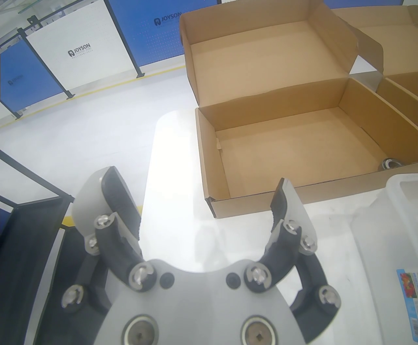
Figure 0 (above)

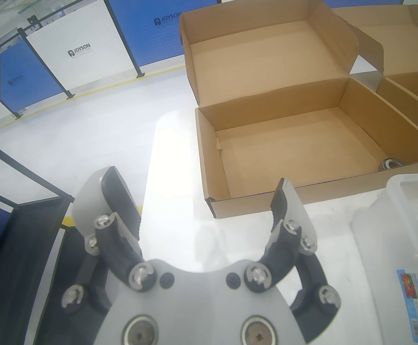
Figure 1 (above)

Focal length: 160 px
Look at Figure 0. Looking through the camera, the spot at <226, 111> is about 328 mm away.
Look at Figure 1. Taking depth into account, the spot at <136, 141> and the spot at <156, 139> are 1368 mm apart.
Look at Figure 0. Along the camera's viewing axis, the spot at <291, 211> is 90 mm out.
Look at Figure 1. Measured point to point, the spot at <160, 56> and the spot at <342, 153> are 3047 mm apart.
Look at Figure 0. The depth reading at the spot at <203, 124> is 306 mm.
